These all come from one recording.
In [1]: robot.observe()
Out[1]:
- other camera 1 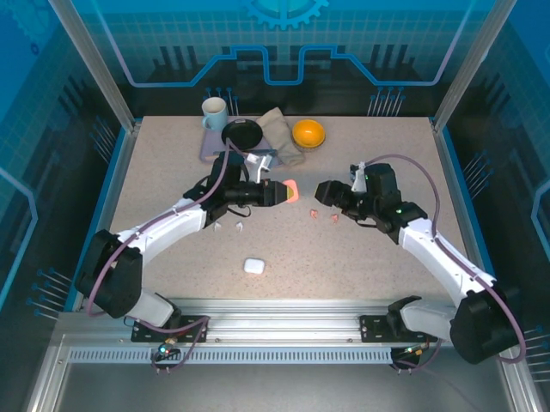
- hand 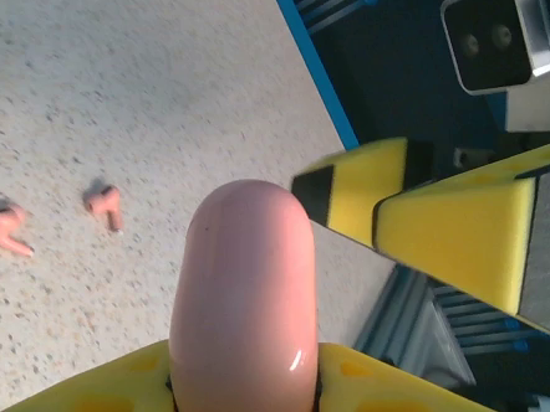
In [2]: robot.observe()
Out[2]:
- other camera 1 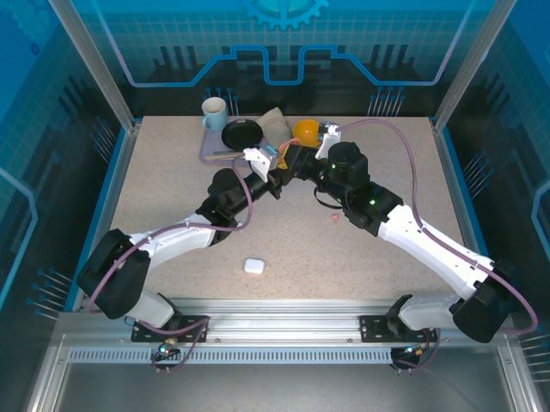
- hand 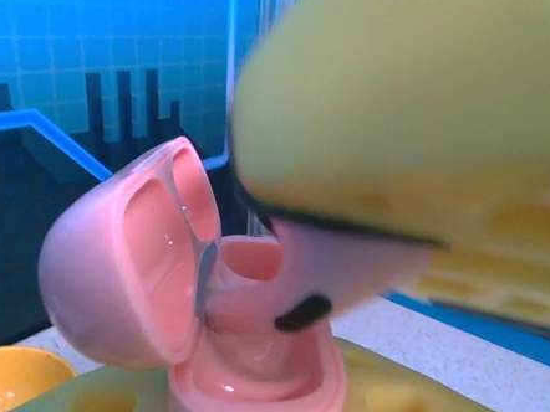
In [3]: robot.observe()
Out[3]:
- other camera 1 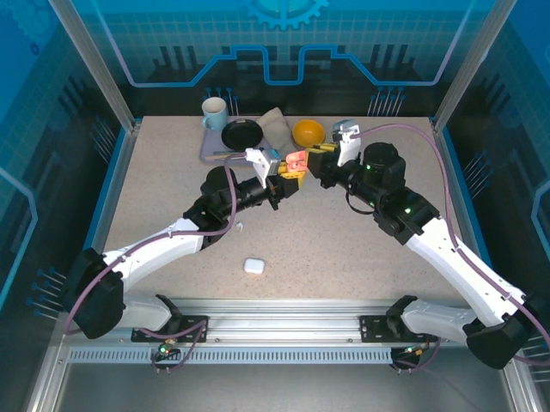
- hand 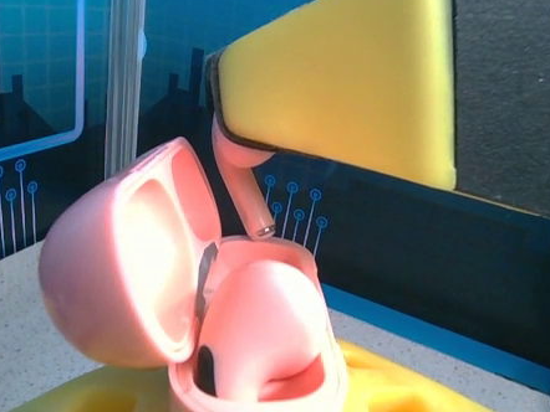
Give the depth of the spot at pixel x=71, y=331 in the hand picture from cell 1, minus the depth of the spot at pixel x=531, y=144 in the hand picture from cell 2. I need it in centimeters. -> 24.5 centimeters.
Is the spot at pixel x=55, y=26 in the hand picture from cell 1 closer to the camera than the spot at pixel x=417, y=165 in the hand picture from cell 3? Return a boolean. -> False
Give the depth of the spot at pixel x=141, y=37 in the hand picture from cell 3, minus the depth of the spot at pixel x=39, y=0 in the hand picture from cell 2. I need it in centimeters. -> 26.4 centimeters.
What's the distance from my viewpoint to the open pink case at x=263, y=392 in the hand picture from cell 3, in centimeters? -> Around 5.5 centimeters.
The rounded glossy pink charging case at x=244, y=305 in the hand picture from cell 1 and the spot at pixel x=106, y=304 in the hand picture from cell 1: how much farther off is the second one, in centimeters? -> Around 23.5 centimeters.
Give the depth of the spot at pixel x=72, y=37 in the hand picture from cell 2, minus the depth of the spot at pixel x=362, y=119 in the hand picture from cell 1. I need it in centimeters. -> -18.2 centimeters.
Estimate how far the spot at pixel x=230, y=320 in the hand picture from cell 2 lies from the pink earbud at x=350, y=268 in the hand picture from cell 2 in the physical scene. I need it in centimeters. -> Around 2.1 centimeters.
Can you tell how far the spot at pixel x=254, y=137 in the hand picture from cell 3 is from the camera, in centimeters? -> Around 8.2 centimeters.
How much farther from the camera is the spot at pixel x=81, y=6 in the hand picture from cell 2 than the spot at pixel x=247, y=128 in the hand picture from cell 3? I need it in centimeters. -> 42.4 centimeters.
